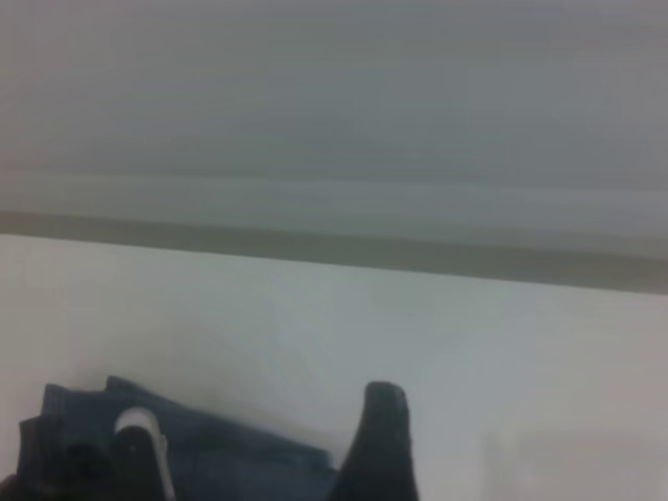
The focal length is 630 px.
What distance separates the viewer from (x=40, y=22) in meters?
0.486

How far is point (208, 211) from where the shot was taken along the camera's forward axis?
2.317 ft

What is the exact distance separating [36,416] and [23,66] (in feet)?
1.044

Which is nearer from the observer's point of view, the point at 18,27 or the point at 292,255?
the point at 18,27

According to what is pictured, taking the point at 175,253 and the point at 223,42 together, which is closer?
the point at 223,42

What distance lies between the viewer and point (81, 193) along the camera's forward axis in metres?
0.720

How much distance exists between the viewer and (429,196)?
62.5 centimetres

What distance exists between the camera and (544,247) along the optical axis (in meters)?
0.648

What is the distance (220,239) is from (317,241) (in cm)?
11.2

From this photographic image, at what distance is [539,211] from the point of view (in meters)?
0.618

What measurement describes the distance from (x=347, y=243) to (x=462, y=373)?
0.199 meters

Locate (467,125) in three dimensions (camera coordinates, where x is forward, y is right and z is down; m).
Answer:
(0.522, 0.113, -0.107)

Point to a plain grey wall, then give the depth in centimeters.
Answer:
(334, 103), 52.2 centimeters

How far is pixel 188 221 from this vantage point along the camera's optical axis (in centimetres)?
72.2

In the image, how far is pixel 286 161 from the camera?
610mm

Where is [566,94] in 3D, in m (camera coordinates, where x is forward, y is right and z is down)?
(0.474, 0.176, -0.119)

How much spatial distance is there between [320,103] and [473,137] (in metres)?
0.131

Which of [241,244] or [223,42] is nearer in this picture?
[223,42]
